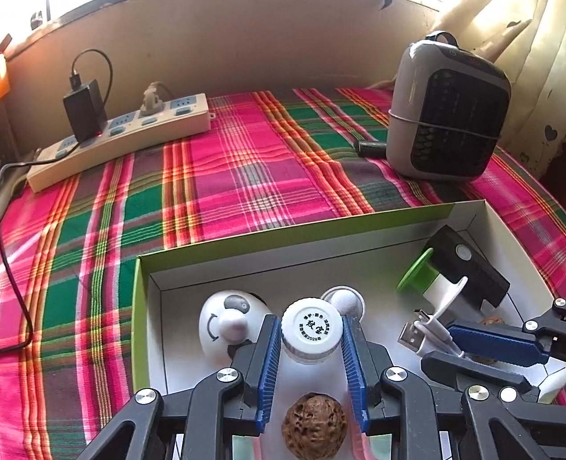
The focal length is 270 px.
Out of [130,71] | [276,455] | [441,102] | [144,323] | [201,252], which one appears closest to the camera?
[276,455]

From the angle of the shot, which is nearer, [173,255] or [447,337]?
[447,337]

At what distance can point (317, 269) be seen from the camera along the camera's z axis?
164 mm

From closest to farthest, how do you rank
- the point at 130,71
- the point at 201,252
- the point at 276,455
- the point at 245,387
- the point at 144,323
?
the point at 245,387 < the point at 276,455 < the point at 144,323 < the point at 201,252 < the point at 130,71

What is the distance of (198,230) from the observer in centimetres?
18.7

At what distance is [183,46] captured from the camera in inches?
13.27

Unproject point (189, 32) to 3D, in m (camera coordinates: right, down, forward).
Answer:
(-0.152, -0.306, 0.324)

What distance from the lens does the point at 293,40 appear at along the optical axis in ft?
1.225

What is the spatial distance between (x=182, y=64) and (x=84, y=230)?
1.015 ft

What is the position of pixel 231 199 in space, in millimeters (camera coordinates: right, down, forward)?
(-40, -24, 210)

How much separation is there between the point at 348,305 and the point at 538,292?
140 millimetres

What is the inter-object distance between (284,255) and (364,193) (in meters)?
0.102

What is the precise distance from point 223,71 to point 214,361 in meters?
0.424

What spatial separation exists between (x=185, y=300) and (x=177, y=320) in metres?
0.013

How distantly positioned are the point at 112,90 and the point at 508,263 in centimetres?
54.6

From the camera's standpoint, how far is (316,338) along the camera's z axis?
0.103 m

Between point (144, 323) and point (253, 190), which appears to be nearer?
point (144, 323)

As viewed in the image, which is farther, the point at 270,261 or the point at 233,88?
the point at 233,88

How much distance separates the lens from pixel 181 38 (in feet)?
1.075

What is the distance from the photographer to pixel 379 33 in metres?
0.379

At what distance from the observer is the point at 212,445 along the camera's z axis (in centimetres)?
4.7

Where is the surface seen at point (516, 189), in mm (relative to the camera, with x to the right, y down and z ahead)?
(291, -59, 249)

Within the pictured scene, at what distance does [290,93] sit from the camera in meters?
0.381
